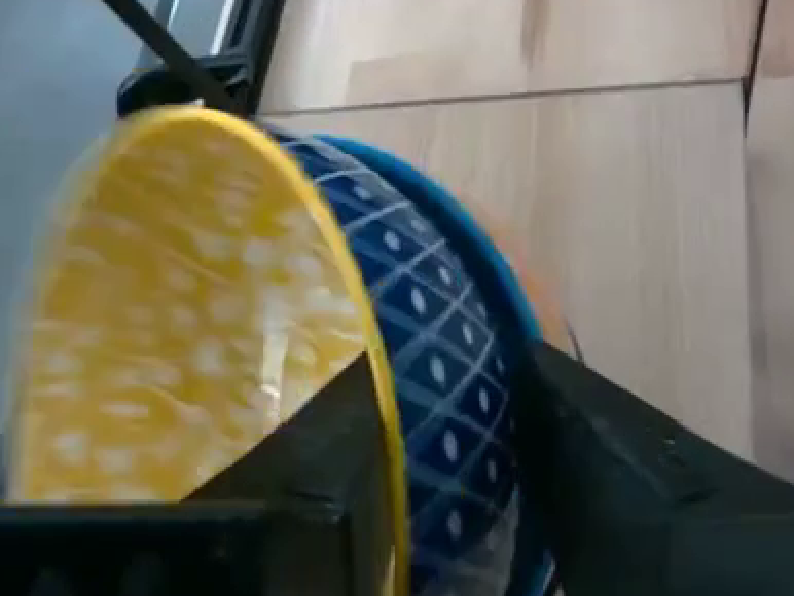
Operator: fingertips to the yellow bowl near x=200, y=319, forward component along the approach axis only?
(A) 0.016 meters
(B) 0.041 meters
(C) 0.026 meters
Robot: B
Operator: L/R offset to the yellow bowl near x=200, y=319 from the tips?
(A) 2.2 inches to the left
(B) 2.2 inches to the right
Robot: A
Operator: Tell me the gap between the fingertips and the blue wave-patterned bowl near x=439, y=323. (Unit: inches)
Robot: 0.8 inches
